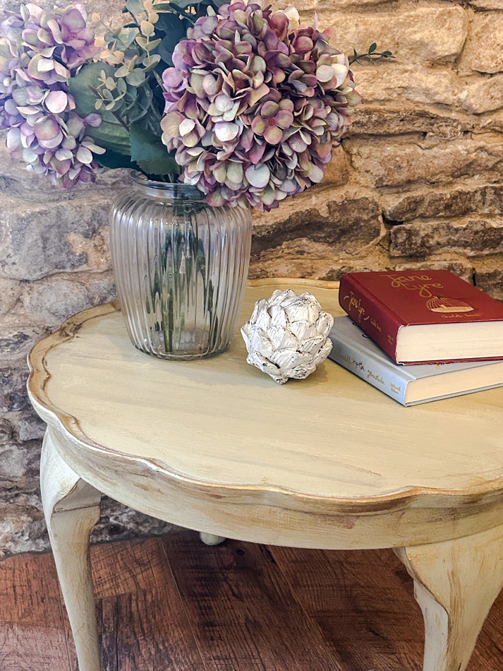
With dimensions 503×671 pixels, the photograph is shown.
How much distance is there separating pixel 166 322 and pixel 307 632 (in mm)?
723

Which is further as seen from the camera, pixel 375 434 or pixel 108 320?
pixel 108 320

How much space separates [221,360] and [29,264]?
519 mm

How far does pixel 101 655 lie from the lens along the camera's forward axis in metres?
1.48

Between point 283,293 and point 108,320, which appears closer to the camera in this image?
point 283,293

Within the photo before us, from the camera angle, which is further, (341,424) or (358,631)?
(358,631)

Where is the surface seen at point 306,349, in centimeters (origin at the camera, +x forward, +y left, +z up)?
(113, -8, -2)

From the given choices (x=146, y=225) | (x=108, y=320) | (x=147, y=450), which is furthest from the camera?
(x=108, y=320)

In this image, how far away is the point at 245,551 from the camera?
5.76 feet

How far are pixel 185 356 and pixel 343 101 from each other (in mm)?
451

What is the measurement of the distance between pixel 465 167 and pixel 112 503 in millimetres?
1079

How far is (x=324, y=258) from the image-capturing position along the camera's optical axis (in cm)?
174

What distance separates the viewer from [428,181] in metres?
1.73

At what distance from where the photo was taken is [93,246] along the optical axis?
1.58m

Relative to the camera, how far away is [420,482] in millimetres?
923

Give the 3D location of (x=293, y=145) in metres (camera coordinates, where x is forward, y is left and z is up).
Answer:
(1.01, -0.05, 0.24)

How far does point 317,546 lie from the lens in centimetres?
95

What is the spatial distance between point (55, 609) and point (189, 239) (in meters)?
0.85

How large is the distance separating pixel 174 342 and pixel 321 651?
0.69 metres

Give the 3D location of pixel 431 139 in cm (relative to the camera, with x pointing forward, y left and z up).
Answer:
(171, -39, 42)

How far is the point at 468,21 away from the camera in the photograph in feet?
5.38

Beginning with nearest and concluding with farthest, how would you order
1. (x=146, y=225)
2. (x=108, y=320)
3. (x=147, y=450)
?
(x=147, y=450) < (x=146, y=225) < (x=108, y=320)

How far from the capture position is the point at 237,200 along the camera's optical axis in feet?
3.48
